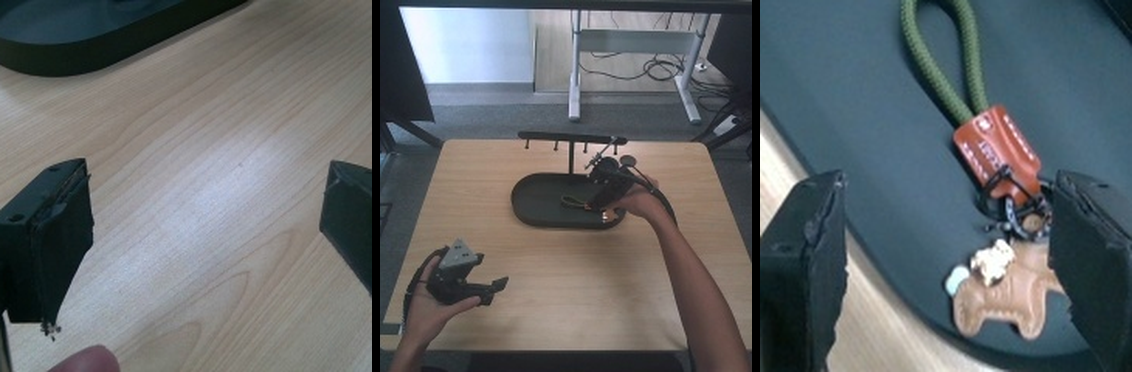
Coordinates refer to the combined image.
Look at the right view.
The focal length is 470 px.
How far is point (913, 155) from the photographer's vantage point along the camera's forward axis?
198mm

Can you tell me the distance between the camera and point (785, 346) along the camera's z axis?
0.073 m

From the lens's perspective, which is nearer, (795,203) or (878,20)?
(795,203)

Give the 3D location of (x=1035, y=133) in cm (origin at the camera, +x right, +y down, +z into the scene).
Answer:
(3.8, -2.2, 20.6)

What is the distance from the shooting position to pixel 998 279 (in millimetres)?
194

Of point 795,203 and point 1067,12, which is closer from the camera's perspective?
point 795,203

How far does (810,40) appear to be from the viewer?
0.651ft

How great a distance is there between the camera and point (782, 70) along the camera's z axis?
196mm

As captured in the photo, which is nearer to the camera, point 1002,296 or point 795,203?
point 795,203

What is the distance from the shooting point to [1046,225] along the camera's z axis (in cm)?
19.5

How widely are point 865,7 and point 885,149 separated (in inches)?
2.49

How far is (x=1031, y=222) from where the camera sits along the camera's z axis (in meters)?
0.194

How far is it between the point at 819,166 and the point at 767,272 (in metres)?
0.129

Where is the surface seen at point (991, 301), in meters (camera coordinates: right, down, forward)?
(0.018, 0.046, 0.193)

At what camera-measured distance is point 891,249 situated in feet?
0.633

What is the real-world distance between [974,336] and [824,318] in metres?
0.123

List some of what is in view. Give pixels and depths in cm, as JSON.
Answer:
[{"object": "keychain", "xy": [987, 175], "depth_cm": 19.4}]

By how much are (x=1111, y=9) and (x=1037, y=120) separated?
61mm
